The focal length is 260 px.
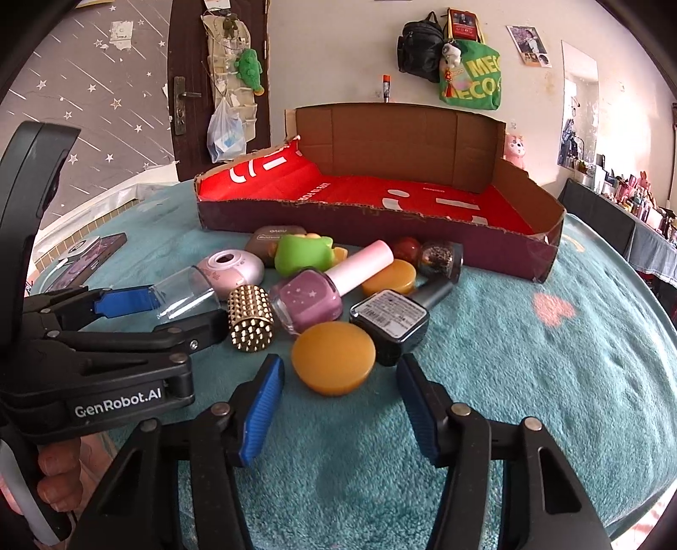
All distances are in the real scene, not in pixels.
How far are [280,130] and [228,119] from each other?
54.6 centimetres

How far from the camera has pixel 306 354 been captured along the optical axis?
11.2 centimetres

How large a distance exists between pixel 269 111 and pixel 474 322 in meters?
1.666

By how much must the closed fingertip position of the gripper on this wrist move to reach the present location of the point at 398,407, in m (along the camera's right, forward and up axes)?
(0.026, -0.022, -0.015)

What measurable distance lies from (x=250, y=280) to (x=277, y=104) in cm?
158.3

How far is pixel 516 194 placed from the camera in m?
0.242

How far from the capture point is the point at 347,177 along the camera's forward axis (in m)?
0.423

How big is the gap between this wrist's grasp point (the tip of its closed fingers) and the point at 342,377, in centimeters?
2.5

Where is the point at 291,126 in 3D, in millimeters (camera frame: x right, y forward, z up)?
(-86, 389, 299)

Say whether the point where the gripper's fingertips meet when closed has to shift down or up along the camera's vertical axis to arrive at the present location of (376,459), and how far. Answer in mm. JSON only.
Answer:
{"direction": "down", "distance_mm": 30}

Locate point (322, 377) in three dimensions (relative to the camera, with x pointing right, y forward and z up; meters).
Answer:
(-0.007, 0.105, -0.035)

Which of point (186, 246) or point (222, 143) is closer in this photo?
point (186, 246)

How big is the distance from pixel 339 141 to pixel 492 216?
284mm

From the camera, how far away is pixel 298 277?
152 mm

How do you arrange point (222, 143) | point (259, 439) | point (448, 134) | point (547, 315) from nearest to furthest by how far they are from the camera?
point (259, 439) → point (547, 315) → point (448, 134) → point (222, 143)

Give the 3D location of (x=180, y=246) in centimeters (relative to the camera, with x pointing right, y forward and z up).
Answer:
(-17.1, 24.0, 5.1)

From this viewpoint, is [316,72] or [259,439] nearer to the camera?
[259,439]

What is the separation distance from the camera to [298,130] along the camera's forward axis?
1.331ft

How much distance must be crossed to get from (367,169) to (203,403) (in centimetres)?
42.7

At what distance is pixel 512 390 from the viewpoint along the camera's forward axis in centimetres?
10.7

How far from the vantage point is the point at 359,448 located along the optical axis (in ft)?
0.302

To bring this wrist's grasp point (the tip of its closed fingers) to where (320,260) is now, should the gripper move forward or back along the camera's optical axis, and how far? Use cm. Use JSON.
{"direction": "forward", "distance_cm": 3.0}

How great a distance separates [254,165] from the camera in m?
0.329

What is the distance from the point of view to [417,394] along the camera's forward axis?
0.279ft

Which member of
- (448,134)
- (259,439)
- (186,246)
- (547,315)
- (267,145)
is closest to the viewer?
(259,439)

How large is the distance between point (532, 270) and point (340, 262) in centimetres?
16.6

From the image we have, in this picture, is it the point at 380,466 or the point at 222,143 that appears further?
the point at 222,143
